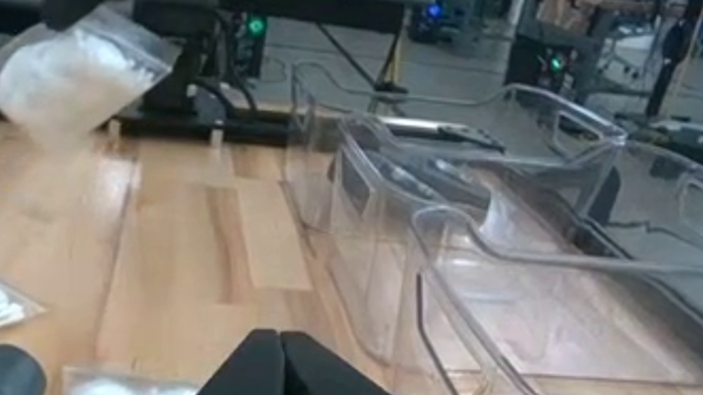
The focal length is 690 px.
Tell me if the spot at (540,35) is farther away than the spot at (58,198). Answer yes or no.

Yes.

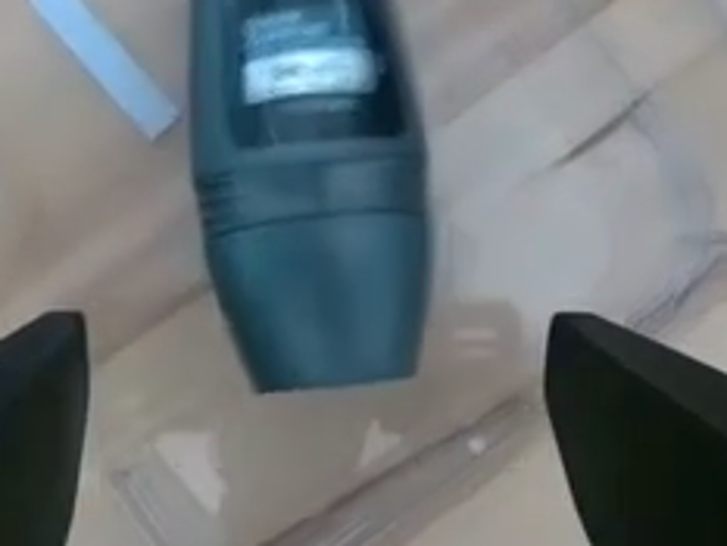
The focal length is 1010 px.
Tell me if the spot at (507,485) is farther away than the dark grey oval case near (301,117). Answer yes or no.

Yes.

